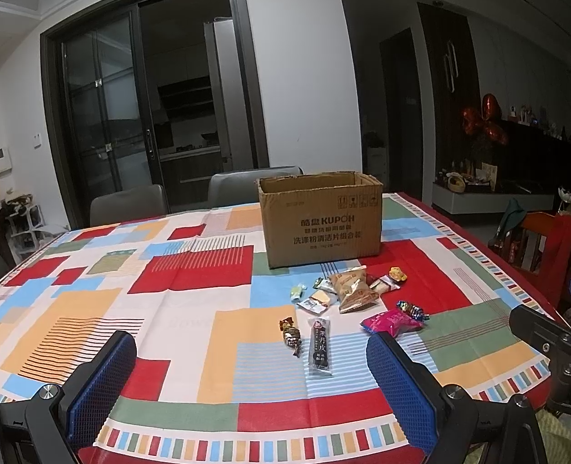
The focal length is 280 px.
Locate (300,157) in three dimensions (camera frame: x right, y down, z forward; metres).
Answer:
(0.101, -0.464, 1.703)

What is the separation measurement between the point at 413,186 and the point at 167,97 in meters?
3.442

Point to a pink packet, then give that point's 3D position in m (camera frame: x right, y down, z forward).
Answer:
(391, 322), at (0.144, 0.116, 0.339)

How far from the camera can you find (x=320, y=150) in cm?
169.7

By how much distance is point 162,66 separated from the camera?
10.319ft

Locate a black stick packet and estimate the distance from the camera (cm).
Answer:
(320,346), 32.8 cm

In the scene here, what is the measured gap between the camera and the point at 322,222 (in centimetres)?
51.9

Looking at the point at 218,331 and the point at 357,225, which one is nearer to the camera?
the point at 218,331

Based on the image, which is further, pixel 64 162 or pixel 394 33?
pixel 394 33

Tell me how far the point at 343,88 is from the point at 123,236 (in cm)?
147.6

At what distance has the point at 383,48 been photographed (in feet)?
9.904

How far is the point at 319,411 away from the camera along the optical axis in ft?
0.834

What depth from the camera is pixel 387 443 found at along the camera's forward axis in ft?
0.672

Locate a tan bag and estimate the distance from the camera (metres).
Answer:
(352, 292), 0.406 metres

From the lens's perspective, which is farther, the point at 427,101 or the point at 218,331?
the point at 427,101

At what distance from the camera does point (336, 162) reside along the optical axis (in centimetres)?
173.1

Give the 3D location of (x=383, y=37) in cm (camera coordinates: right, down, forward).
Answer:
(140.5, -264.1, 294.7)

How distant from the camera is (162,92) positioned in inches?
129.65

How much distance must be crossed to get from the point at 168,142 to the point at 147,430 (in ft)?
13.853

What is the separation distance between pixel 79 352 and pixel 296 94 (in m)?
1.648
